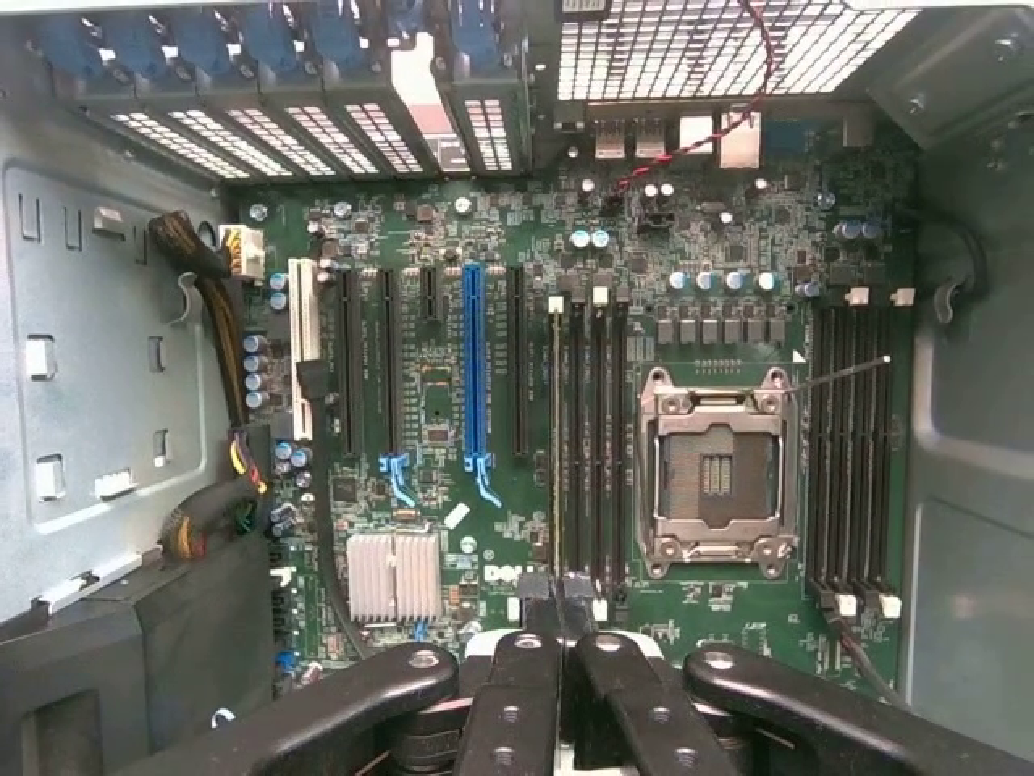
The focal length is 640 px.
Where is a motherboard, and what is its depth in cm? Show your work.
Location: (575, 356)
Opposite edges: (247, 403), (907, 403)
Size in pixels = 907 − 247 = 660 px
Real size ≈ 32.0 cm
Distance from the camera = focal length × real size ÷ size in pixels = 640 × 32.0 ÷ 660 = 31.0 cm
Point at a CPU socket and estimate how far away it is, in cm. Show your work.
Location: (716, 448)
Opposite edges: (715, 560), (718, 388)
Size in pixels = √((718 − 715)² + (560 − 388)²) = 172 px
Real size ≈ 8.5 cm
Distance from the camera = focal length × real size ÷ size in pixels = 640 × 8.5 ÷ 172 = 31.6 cm
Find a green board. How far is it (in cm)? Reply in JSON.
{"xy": [407, 227], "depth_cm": 30.9}
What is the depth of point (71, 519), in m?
0.211
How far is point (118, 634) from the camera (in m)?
0.202
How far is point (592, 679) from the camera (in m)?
0.097
